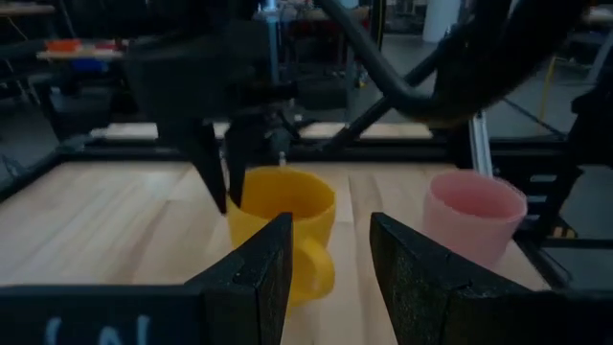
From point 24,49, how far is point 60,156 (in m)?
3.110

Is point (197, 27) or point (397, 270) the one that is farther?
point (197, 27)

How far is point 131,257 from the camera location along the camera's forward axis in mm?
367

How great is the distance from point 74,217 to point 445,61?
0.599 meters

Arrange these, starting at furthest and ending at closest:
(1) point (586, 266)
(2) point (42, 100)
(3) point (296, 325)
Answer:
(2) point (42, 100) → (1) point (586, 266) → (3) point (296, 325)

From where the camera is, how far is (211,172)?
22.8 cm

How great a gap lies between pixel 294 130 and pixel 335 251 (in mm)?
300

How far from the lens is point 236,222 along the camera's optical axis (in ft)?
0.765

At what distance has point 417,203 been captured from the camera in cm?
45.3

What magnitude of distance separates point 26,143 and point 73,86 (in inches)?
25.61

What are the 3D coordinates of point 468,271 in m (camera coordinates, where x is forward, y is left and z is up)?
(0.065, -0.034, -0.020)

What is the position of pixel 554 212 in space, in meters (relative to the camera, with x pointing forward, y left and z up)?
(0.571, -0.457, -0.068)

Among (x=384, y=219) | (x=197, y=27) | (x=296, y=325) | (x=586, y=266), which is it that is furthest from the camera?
(x=586, y=266)

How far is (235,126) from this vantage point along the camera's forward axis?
0.696ft

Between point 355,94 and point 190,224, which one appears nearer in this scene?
point 190,224

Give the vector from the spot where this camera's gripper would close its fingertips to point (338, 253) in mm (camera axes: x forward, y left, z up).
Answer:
(261, -26, -74)

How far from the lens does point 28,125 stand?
2.811 meters

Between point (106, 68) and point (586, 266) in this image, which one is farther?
point (106, 68)

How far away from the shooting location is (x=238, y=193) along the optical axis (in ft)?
0.793

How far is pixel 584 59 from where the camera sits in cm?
379.0

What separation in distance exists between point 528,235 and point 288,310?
0.314 m

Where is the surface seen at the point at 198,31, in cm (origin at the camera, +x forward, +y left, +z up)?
(16.1, 5.7, 7.5)

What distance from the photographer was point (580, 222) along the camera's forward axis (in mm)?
1709

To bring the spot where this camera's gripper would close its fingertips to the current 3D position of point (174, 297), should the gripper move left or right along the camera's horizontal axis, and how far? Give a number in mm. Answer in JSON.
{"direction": "left", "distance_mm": 25}

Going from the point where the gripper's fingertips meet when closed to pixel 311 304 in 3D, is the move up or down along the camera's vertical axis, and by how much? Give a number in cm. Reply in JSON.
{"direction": "down", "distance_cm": 11.0}

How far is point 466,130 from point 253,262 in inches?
21.31

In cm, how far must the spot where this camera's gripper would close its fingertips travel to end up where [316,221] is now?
11.4
